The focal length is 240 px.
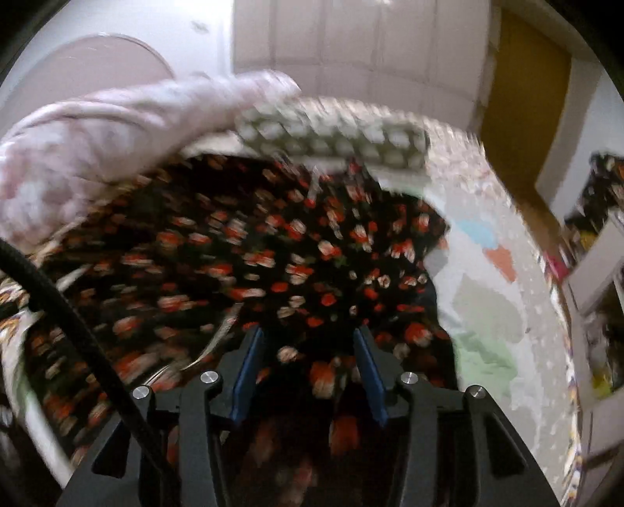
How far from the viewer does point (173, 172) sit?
0.329 meters

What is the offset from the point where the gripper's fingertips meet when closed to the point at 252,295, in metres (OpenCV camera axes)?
(-0.056, -0.009, 0.106)

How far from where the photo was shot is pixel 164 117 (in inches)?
16.12

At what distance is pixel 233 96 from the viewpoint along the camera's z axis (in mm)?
582

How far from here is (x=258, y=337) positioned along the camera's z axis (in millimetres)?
106

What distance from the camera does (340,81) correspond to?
1.479m

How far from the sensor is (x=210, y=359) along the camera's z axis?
18.6 centimetres

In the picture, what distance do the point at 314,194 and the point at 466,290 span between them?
9.81 inches

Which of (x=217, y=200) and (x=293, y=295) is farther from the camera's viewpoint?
(x=217, y=200)

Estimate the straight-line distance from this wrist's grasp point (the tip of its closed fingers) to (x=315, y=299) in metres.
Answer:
0.103

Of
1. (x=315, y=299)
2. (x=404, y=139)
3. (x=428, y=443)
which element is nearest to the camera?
(x=428, y=443)

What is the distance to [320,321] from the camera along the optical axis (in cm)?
21.4

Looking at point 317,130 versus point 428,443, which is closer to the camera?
point 428,443

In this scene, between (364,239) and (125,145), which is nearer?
(364,239)

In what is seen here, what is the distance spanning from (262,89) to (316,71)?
1.212 metres

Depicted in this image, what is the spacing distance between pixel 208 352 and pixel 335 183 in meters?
0.287

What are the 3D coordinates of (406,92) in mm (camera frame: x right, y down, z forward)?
(770, -1368, 1371)

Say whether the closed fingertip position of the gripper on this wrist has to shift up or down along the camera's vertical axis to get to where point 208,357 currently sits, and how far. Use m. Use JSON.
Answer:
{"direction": "down", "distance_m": 0.041}

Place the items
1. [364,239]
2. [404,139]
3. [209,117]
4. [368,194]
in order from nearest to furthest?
[364,239]
[368,194]
[404,139]
[209,117]

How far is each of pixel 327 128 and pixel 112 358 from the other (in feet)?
1.667

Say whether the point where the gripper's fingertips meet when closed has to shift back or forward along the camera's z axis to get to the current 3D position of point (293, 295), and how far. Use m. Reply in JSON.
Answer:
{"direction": "forward", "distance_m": 0.106}

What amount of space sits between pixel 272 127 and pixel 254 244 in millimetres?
288

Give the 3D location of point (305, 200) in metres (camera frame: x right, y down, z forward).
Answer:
(-0.004, -0.096, 0.330)

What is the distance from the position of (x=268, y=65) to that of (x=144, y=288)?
2.191 metres

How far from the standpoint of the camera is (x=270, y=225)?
304mm

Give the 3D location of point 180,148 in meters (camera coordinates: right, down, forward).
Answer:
(-0.343, -0.325, 0.522)

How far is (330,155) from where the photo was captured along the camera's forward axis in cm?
45.5
